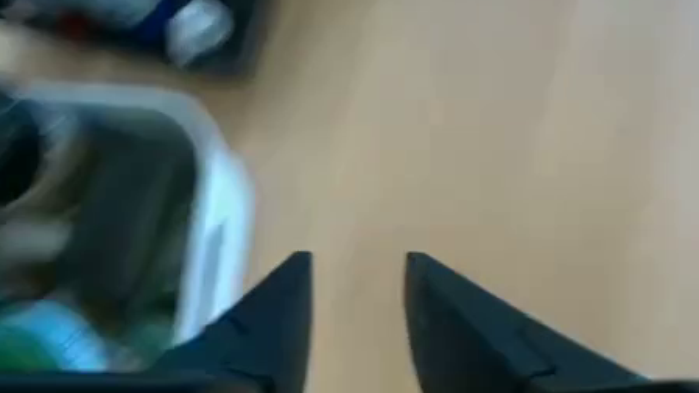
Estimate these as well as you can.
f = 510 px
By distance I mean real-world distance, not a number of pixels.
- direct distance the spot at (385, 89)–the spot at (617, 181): 11.6 centimetres
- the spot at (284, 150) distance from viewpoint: 24.9 centimetres
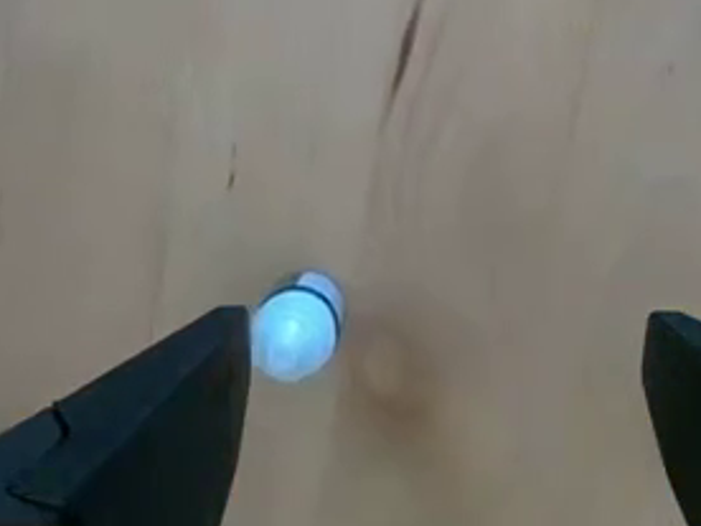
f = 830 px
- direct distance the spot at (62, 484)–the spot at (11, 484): 0.4 centimetres
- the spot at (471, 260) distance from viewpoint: 20.3 centimetres
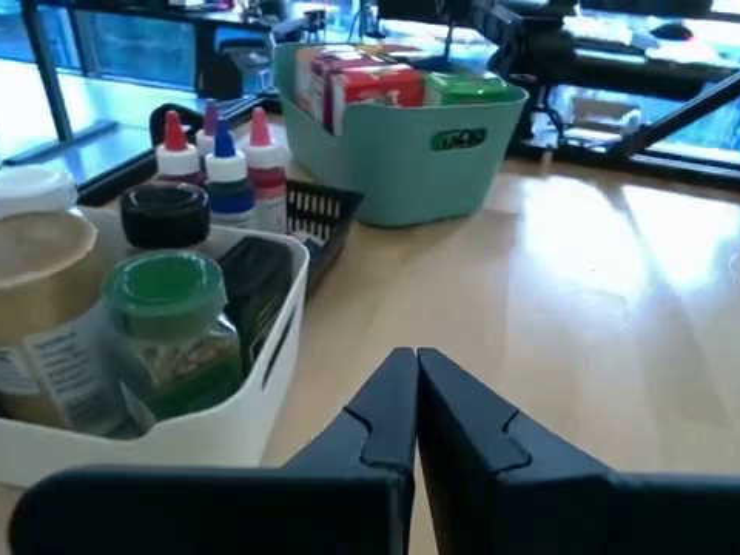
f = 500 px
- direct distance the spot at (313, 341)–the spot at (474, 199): 24.6 centimetres
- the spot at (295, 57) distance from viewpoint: 54.4 centimetres
